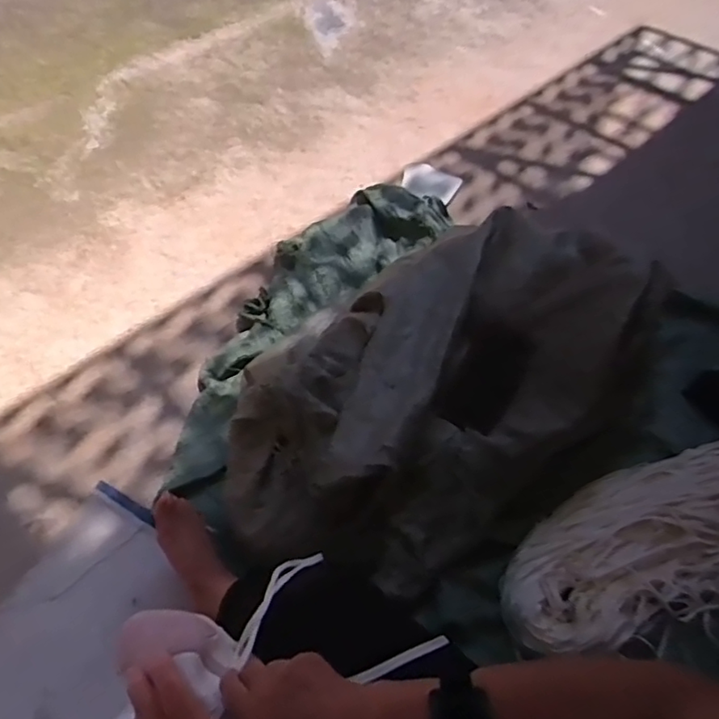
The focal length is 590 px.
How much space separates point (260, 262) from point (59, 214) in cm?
52.1

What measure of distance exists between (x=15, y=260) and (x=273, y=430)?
2.816 ft

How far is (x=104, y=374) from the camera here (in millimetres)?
1119

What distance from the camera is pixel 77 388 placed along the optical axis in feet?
3.62

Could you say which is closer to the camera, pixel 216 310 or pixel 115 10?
pixel 216 310

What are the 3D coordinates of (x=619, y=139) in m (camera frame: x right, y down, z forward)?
(0.779, -0.660, 1.773)

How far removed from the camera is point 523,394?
887 millimetres

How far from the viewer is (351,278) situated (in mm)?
1275

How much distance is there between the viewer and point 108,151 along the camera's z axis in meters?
1.57

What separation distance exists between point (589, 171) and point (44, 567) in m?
1.58

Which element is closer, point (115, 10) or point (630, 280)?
point (630, 280)

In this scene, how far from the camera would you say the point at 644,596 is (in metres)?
0.84

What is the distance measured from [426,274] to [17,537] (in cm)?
77.2

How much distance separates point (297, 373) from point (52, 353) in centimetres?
58.7

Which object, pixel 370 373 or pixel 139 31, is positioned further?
pixel 139 31

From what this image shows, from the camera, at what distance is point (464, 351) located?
36.23 inches

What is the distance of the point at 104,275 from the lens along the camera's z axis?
4.252ft

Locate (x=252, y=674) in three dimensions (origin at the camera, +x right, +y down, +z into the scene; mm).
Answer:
(-81, 239, 447)

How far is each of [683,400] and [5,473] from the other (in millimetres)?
1212

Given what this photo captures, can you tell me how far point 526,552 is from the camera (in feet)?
2.92

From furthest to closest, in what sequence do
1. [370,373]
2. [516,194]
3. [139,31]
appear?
[139,31], [516,194], [370,373]

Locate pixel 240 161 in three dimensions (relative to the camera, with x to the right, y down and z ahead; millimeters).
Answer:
(-319, -531, 1581)

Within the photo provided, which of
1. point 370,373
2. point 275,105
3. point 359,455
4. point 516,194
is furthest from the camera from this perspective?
point 275,105
